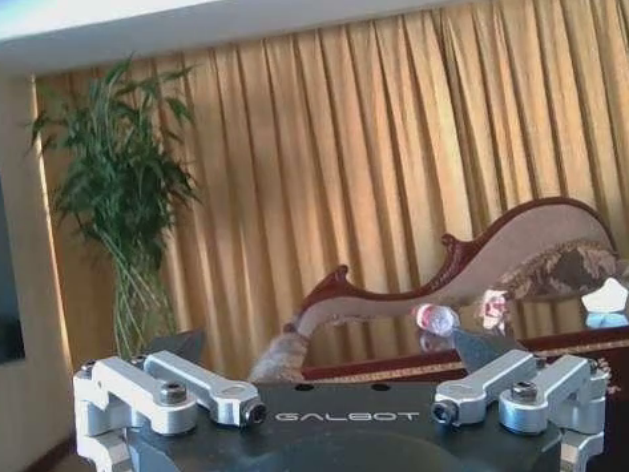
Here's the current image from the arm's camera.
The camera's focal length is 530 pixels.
Question: Estimate the true distance between pixel (545, 309) and pixel (495, 16). Answer in metres.
Answer: About 2.54 m

Question: How far is pixel (71, 141) from where the picture was taken in metres?
Answer: About 2.45 m

Question: Please tell me the depth of pixel (516, 182) as seen from the camera. Answer in metres.
Answer: About 3.23 m

Question: Give me the depth of pixel (495, 16). Answer in metres.
Answer: About 3.23 m

Question: Of pixel (503, 212) and pixel (545, 309), which is a longer way from the camera?
Answer: Pixel (503, 212)

